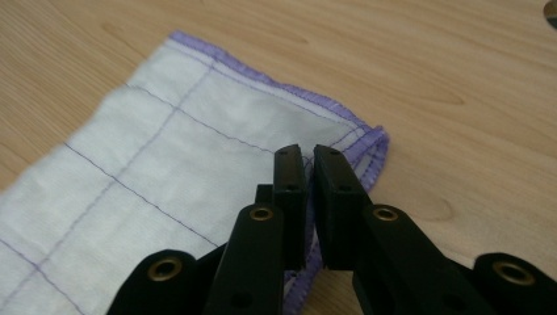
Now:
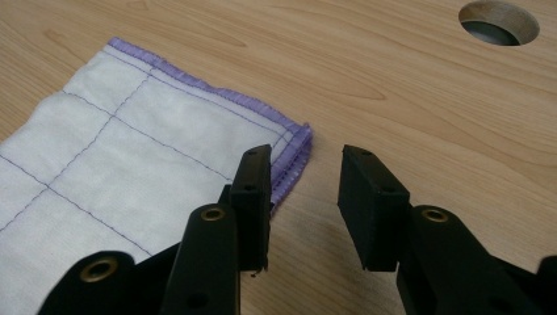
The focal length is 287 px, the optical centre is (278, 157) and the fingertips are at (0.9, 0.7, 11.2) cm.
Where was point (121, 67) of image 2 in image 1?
[183, 60]
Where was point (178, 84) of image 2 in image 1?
[240, 78]
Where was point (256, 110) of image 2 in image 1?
[326, 107]
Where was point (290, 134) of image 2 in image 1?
[362, 131]
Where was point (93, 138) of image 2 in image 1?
[158, 130]
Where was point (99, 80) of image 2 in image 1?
[162, 73]
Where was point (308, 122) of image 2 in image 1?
[381, 125]
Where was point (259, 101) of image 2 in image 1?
[328, 99]
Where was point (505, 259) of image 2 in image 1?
out of view
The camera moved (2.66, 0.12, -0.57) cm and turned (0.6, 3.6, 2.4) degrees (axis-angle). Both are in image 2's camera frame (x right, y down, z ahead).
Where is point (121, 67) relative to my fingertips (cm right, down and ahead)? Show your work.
Match in image 1: (183, 60)
Lens distortion: small
With the camera's turn undone = (183, 60) rotated by (-0.6, -3.6, -2.4) degrees = (159, 66)
Shift in x = 159 − 121 = 38 px
Pixels from centre = 159 − 278 = -119 px
Depth = (focal length × move right − pixels from centre × move ahead) / shift = (287 × 2.66 − (-119) × (-0.57)) / 38 = (763.42 − 67.83) / 38 = 695.59 / 38 = 18.3 cm
Right of the camera = (x − centre x) × depth / focal length = (121 − 278) × 18.3 / 287 = -10.0 cm
Down from the camera = (y − centre y) × depth / focal length = (67 − 157) × 18.3 / 287 = -5.7 cm
From the fingertips = (right, down, depth) − fingertips = (-10.0, -5.7, 18.3) − (0.9, 0.7, 11.2) = (-10.9, -6.4, 7.1) cm
Between the fingers? no
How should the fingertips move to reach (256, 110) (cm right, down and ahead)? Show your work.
Match in image 1: (326, 107)
Lens distortion: small
With the camera's turn undone = (326, 107) rotated by (-0.6, -3.6, -2.4) degrees = (306, 109)
Shift in x = 306 − 256 = 50 px
Pixels from centre = 306 − 278 = 28 px
Depth = (focal length × move right − pixels from centre × move ahead) / shift = (287 × 2.66 − 28 × (-0.57)) / 50 = (763.42 − (-15.96)) / 50 = 779.38 / 50 = 15.6 cm
Right of the camera = (x − centre x) × depth / focal length = (256 − 278) × 15.6 / 287 = -1.2 cm
Down from the camera = (y − centre y) × depth / focal length = (110 − 157) × 15.6 / 287 = -2.6 cm
From the fingertips = (right, down, depth) − fingertips = (-1.2, -2.6, 15.6) − (0.9, 0.7, 11.2) = (-2.1, -3.3, 4.4) cm
Between the fingers? no
